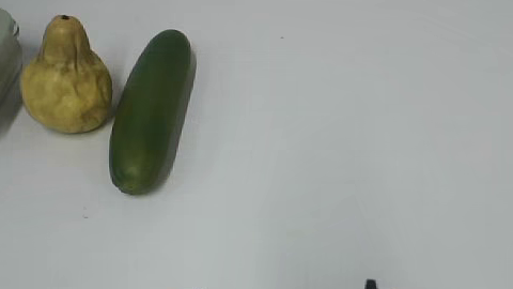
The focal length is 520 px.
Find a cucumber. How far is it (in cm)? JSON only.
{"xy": [151, 108], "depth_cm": 41.3}
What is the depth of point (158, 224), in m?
0.393
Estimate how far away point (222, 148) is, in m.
0.436
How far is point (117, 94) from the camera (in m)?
0.472
